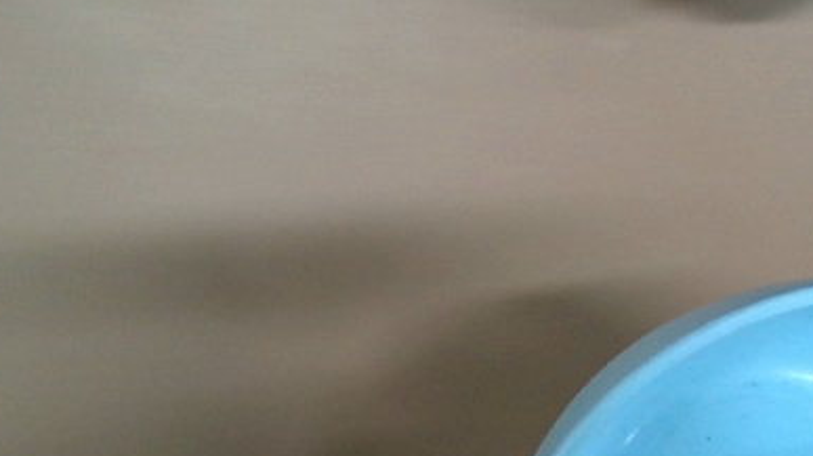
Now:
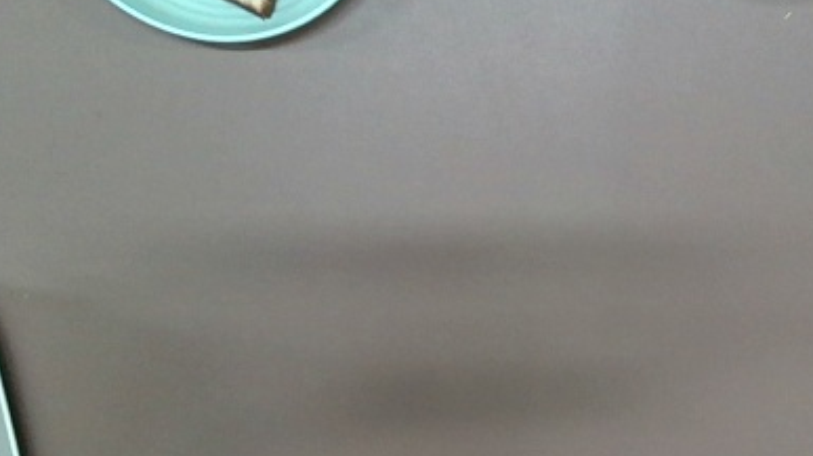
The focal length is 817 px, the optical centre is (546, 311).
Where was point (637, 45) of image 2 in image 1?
[328, 123]
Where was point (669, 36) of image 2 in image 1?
[389, 101]
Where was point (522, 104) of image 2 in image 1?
[101, 265]
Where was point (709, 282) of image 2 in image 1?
out of view
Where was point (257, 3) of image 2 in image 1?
out of view
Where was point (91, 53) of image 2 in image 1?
out of view
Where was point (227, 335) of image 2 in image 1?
out of view
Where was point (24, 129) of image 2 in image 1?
out of view
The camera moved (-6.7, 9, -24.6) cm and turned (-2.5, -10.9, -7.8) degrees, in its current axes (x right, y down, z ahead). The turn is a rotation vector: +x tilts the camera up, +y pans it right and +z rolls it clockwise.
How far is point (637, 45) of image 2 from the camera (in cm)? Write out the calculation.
Match in image 1: (328, 123)
Lens distortion: small
With the camera's turn undone = (328, 123) rotated by (2.5, 10.9, 7.8) degrees = (515, 74)
Parallax in x = 515 - 637 = -122 px
Pixels from centre = 515 - 546 = -31 px
Depth = (focal length · move right - pixels from centre · move ahead) / parallax = (817 · (-6.7) - (-31) · (-24.6)) / (-122) = (-5473.9 - 762.6) / (-122) = -6236.5 / (-122) = 51.1 cm
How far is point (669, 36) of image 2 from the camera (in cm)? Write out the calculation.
Match in image 1: (389, 101)
Lens distortion: small
With the camera's turn undone = (389, 101) rotated by (2.5, 10.9, 7.8) degrees = (577, 57)
Parallax in x = 577 - 669 = -92 px
Pixels from centre = 577 - 546 = 31 px
Depth = (focal length · move right - pixels from centre · move ahead) / parallax = (817 · (-6.7) - 31 · (-24.6)) / (-92) = (-5473.9 - (-762.6)) / (-92) = -4711.3 / (-92) = 51.2 cm
